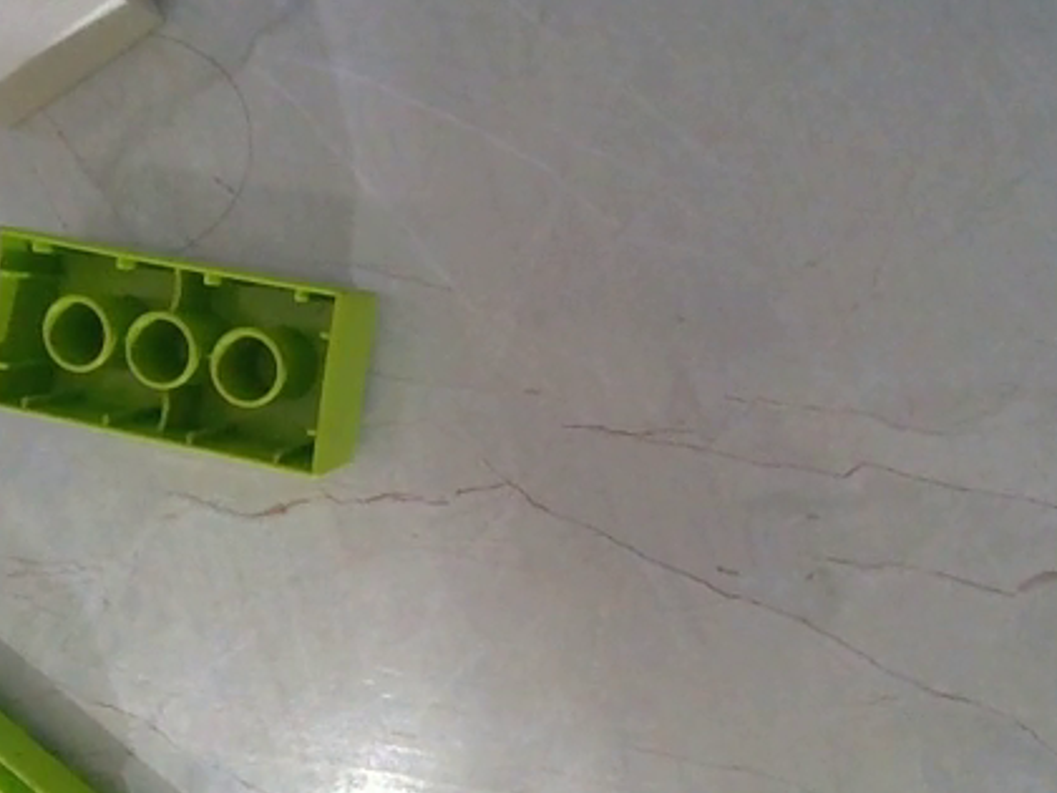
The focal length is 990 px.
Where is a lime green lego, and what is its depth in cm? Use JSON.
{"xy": [225, 363], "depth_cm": 16.9}
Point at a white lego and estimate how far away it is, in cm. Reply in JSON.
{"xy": [18, 11], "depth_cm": 16.8}
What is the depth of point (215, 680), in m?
0.204
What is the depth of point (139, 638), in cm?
20.6
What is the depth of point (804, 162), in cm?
16.2
